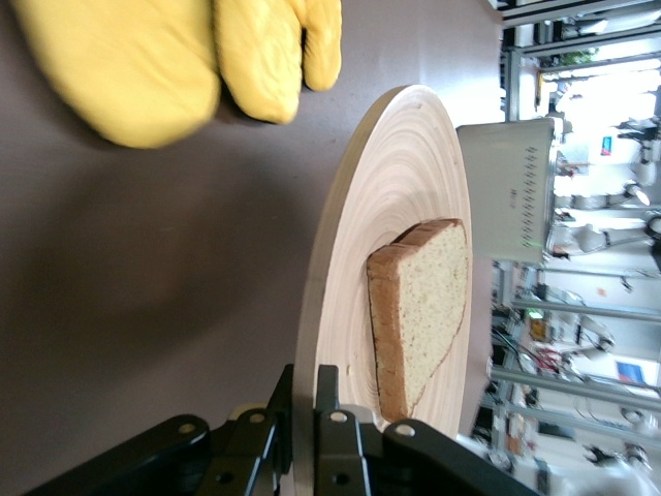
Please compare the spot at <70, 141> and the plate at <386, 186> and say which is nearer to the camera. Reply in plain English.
Measured from the camera, the closer of the spot at <70, 141> and the plate at <386, 186> is the spot at <70, 141>.
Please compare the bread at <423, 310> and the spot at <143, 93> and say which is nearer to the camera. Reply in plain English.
Measured from the camera, the closer of the bread at <423, 310> and the spot at <143, 93> is the spot at <143, 93>.
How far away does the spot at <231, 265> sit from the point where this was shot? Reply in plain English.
The depth of the spot at <231, 265> is 27.1 cm.
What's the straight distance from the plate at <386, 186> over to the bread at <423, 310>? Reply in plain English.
As the crow flies, the plate at <386, 186> to the bread at <423, 310> is 8.1 cm.
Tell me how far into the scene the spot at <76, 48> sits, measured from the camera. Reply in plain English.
The z-distance from the camera to the spot at <76, 48> is 16.1 cm.
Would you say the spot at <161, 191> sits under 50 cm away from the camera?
yes
